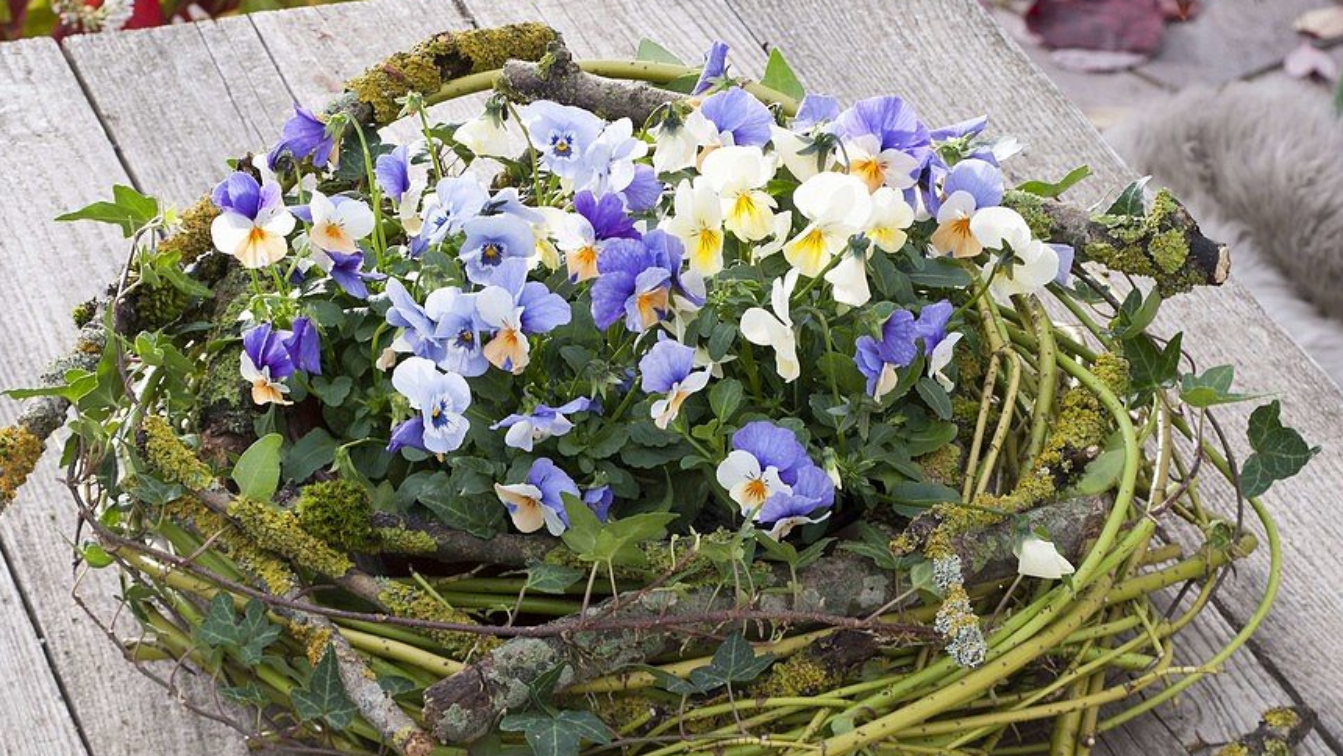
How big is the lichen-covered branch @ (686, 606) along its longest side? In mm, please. 258 mm.
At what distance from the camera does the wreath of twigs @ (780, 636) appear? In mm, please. 963 mm.
